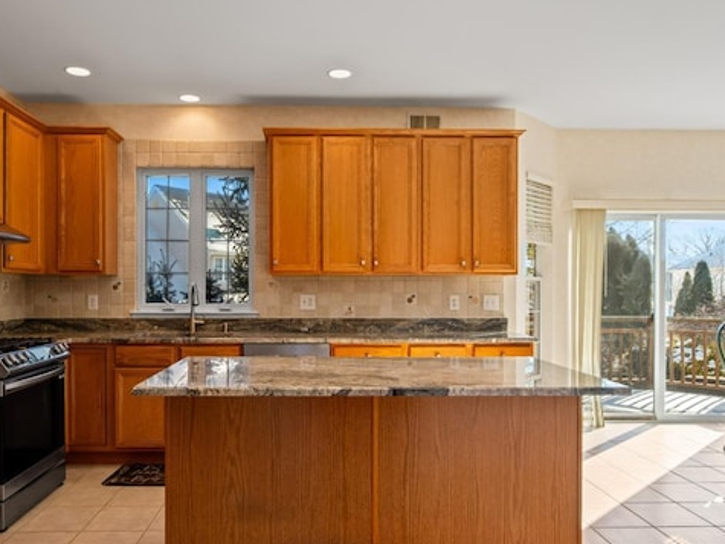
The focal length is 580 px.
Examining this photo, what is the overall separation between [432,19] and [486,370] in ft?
6.42

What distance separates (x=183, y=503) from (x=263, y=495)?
308mm

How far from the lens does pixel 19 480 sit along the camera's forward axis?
118 inches

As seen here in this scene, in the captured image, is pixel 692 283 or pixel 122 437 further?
pixel 692 283

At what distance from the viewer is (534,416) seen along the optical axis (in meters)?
2.33

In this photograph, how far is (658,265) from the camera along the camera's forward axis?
562cm

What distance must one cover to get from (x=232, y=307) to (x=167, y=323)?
1.74 ft

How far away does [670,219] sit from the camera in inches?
223

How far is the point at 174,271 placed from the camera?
4.68 metres

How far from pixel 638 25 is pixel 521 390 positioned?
2452 mm

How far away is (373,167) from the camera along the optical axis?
4446 millimetres

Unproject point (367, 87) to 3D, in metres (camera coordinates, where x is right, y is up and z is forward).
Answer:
(0.03, 1.35, 4.32)

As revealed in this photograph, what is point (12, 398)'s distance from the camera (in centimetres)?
298

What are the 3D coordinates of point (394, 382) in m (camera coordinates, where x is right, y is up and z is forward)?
(0.11, -0.40, 2.10)

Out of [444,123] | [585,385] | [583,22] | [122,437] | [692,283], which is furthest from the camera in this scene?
[692,283]

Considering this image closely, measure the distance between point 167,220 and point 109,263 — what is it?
0.59 meters

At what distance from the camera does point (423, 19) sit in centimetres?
325

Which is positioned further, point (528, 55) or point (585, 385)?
point (528, 55)

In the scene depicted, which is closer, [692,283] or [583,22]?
[583,22]

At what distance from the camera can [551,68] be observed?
13.2 feet

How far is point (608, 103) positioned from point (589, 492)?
294 cm

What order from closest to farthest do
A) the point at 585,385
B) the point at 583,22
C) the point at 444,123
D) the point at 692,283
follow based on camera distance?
1. the point at 585,385
2. the point at 583,22
3. the point at 444,123
4. the point at 692,283

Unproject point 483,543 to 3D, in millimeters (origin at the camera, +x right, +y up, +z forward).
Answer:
(470, -1067, 2323)
